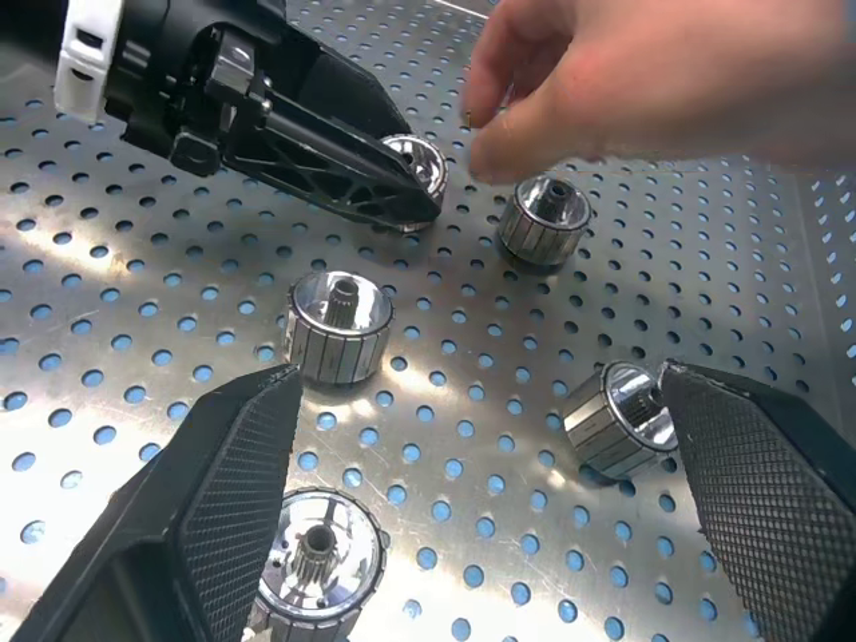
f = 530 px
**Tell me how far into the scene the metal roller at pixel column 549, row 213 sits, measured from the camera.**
roughly 22.2 centimeters

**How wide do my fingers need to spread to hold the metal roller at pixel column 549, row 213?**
roughly 3.3 centimeters

